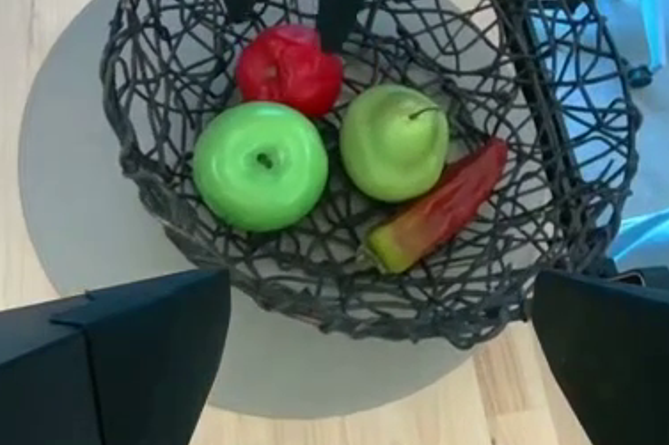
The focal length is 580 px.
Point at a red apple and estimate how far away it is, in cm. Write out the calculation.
Location: (290, 68)
Edges: (241, 54), (341, 79)
Apparent size = √((341 - 241)² + (79 - 54)²) = 103 px
Physical size ≈ 6.6 cm
Depth = focal length · physical size / apparent size = 580 · 6.6 / 103 = 37.2 cm
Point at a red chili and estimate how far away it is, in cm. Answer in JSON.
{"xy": [439, 204], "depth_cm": 37.6}
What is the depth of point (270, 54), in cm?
36.5
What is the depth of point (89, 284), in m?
0.360
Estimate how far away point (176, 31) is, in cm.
41.0
